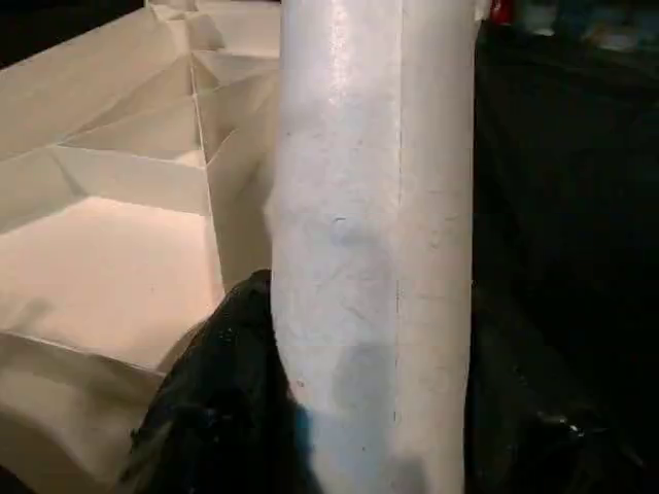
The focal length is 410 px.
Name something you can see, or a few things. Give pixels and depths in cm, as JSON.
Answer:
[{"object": "leg", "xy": [375, 206], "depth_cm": 7.0}]

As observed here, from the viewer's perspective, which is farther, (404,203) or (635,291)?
(635,291)

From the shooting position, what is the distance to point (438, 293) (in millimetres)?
72

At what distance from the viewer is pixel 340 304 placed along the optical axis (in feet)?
0.232

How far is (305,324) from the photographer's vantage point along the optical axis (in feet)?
0.242

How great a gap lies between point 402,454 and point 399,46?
0.071 metres

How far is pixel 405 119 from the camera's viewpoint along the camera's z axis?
0.231 feet

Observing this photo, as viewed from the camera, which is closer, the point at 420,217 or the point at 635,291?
the point at 420,217

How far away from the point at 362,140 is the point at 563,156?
260 millimetres

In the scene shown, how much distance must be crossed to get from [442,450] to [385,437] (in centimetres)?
1.2

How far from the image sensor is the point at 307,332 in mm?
74

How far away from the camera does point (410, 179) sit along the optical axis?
71 millimetres

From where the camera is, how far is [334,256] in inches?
2.80

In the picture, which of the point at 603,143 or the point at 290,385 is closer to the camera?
the point at 290,385

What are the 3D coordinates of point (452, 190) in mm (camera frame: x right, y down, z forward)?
(22, -11, 74)

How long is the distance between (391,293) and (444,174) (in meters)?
0.024

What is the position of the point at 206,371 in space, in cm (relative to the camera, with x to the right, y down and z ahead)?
(-2.0, 1.9, 6.6)

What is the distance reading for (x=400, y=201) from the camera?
0.070 m
